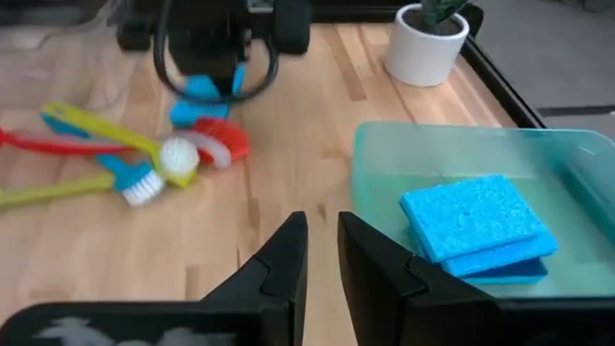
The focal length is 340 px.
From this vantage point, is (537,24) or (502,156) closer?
(502,156)

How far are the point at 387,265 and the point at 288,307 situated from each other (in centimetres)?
2.3

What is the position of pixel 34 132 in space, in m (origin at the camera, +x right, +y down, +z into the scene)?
(-0.307, -0.046, 0.373)

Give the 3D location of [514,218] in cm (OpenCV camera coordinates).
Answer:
(17.5, 3.9, 29.4)

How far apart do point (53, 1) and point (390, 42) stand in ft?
1.726

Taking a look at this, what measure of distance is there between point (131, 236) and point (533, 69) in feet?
8.457

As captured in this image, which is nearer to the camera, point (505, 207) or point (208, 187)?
point (505, 207)

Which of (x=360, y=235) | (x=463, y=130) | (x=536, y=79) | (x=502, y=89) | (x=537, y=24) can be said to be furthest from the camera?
(x=537, y=24)

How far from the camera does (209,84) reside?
0.403 m

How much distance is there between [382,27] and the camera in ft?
1.935

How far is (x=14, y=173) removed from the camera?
0.336 meters

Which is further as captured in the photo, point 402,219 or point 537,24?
point 537,24

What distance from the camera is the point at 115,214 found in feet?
1.039

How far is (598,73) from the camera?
222.9 cm

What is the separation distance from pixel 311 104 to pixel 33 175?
316mm

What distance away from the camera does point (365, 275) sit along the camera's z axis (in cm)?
7.8

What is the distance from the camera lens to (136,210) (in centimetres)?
32.2

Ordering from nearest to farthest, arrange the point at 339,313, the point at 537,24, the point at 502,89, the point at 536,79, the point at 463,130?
the point at 339,313 < the point at 463,130 < the point at 502,89 < the point at 536,79 < the point at 537,24

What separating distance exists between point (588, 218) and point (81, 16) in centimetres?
72.4

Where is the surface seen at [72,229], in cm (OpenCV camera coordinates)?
(-21.4, 5.1, 30.3)

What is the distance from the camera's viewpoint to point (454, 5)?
16.54 inches

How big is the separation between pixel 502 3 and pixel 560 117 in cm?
142.7

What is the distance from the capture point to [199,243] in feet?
1.006
